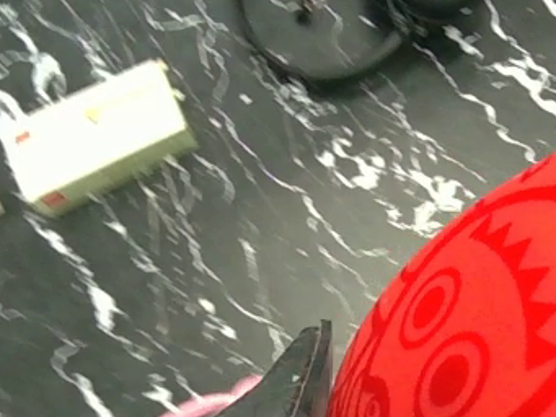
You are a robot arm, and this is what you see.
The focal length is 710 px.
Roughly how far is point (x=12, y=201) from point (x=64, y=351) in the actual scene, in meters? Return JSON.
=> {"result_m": 0.114}
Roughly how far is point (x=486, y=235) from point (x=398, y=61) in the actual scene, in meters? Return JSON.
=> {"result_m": 0.434}
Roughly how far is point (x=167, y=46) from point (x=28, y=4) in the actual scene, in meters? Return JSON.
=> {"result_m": 0.116}
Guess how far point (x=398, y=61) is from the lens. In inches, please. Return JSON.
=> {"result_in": 19.4}
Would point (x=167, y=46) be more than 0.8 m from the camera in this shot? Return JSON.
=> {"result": false}
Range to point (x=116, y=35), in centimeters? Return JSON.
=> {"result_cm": 53.7}
